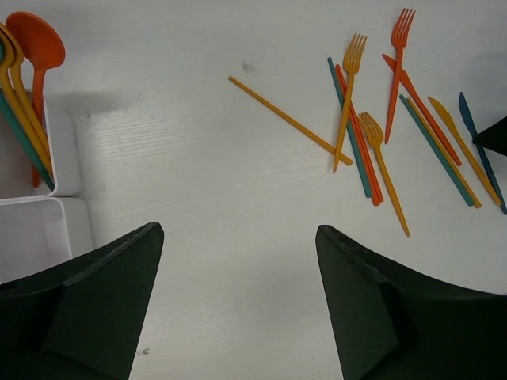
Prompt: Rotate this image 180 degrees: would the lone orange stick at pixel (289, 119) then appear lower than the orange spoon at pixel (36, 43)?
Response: no

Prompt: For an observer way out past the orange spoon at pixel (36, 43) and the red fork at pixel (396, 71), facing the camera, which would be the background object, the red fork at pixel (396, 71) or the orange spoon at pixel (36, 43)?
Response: the orange spoon

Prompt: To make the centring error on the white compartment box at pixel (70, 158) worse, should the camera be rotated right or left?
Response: right

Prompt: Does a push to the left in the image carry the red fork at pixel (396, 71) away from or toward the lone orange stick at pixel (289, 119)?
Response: toward

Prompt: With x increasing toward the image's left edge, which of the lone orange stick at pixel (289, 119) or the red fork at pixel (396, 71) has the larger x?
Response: the lone orange stick

